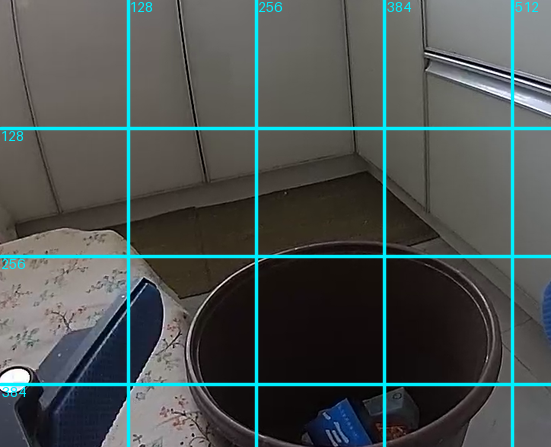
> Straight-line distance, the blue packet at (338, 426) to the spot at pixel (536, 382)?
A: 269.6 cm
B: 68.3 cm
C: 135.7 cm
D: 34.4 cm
D: 34.4 cm
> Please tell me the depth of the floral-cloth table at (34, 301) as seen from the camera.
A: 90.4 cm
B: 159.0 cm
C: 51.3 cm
C: 51.3 cm
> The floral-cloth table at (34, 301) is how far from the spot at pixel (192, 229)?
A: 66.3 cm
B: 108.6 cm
A: 66.3 cm
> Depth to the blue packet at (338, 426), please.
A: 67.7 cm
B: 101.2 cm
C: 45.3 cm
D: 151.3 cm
C: 45.3 cm
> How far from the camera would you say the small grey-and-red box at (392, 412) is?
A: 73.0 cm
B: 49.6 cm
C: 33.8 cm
B: 49.6 cm
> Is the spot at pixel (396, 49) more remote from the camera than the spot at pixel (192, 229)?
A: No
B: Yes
A: No
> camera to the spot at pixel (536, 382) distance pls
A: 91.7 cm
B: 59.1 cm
B: 59.1 cm
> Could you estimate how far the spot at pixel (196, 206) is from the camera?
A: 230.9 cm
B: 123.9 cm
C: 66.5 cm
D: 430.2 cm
B: 123.9 cm
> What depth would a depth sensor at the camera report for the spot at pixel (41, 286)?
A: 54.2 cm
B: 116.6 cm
A: 54.2 cm
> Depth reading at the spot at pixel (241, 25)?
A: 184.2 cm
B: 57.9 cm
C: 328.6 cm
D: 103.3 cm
D: 103.3 cm
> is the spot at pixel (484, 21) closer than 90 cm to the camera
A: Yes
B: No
A: Yes
